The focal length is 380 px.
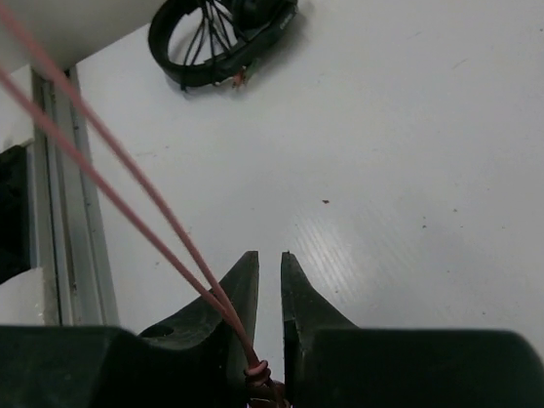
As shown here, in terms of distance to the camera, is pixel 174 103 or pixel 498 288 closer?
pixel 498 288

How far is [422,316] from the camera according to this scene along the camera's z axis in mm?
251

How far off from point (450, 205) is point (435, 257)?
45mm

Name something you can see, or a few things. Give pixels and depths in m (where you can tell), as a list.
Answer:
- doubled cable (110, 191)
- knot (261, 372): 0.106 m

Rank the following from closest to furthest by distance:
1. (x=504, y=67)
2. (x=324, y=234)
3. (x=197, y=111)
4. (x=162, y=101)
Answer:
(x=324, y=234), (x=504, y=67), (x=197, y=111), (x=162, y=101)

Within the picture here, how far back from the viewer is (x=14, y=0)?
55.5 cm

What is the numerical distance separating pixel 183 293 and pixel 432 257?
19.7 centimetres

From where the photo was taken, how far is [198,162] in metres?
0.393

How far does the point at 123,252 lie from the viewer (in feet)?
1.184

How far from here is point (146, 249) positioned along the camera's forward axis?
0.355 metres

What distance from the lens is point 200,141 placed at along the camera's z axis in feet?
1.340

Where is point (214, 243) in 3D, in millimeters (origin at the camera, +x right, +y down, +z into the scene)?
(-49, 34, 334)

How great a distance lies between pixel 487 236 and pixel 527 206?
0.037 meters

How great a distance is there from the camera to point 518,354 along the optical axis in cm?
3.1

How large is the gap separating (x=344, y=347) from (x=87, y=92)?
1.930 feet

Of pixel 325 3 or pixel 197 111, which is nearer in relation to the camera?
pixel 197 111

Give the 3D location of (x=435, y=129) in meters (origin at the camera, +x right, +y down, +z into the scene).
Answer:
(0.141, -0.064, 0.325)

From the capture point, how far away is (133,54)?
0.548 metres
